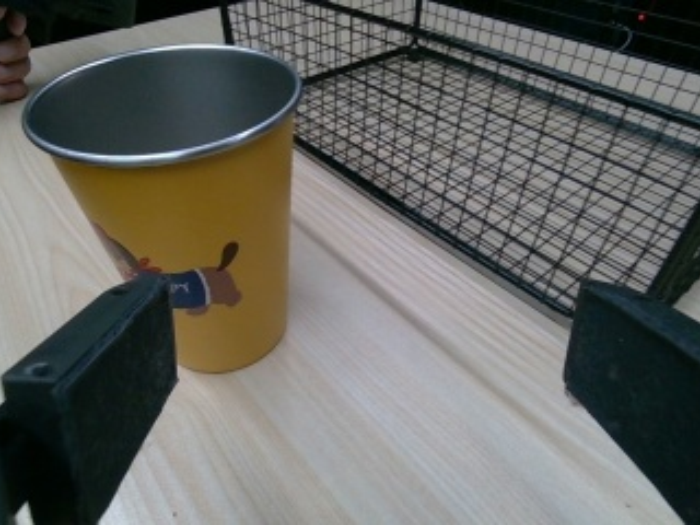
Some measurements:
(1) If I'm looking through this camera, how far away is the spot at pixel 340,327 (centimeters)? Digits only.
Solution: 22.4
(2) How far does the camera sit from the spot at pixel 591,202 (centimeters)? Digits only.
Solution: 29.5
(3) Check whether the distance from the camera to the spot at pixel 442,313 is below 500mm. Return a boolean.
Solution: true
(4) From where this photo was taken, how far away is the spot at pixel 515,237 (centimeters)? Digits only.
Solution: 26.3
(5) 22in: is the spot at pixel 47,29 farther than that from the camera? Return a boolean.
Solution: false
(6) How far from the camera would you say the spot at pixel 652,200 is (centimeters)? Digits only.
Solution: 30.1
